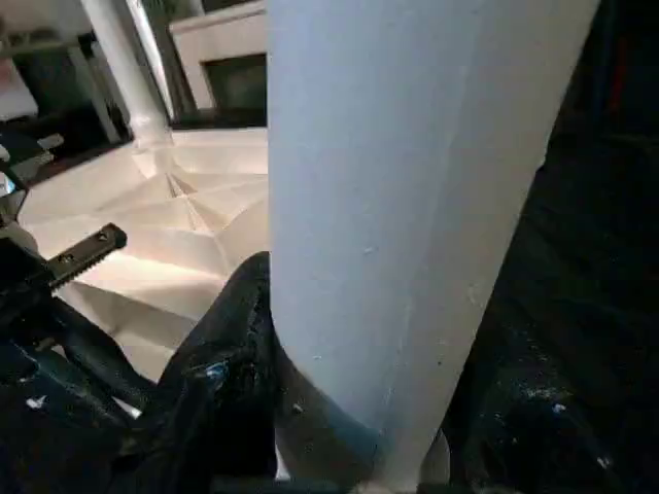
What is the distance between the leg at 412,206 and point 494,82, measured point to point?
0.6 inches
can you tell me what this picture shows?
a close-up of a thick white post between dark gripper fingers, with an upside-down-looking white piece with ribs and another white post behind it on the left, and a dark area on the right.
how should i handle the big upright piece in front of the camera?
grip it squarely around its smooth sides and keep it upright so it doesn't slip or tip.
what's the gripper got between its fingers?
a thick white post
